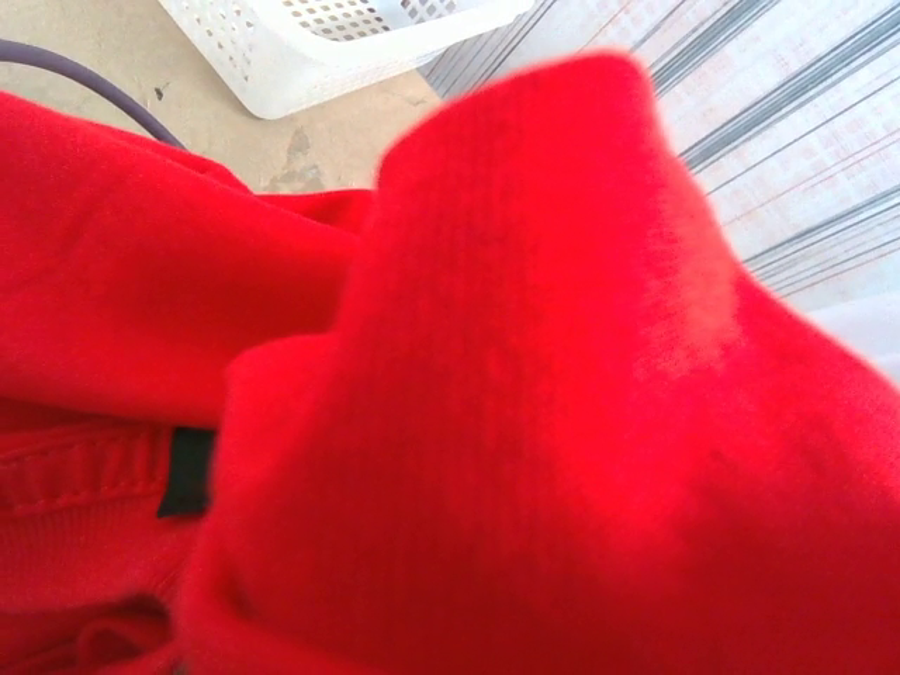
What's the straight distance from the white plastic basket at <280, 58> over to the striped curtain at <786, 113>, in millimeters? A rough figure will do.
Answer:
Roughly 377 millimetres.
